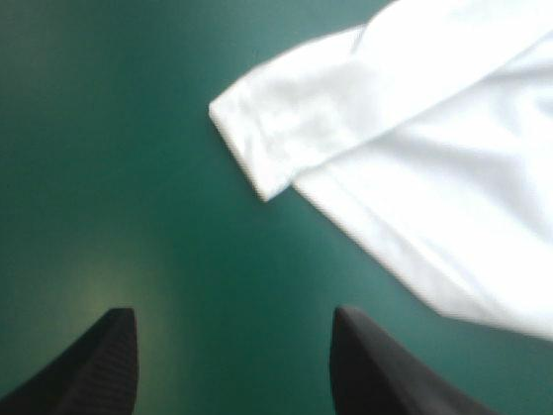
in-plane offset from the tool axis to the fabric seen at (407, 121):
9.2 cm to the right and 2.5 cm up
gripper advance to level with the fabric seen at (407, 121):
15.8 cm
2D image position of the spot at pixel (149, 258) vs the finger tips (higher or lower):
higher
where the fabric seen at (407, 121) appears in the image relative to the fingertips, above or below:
above
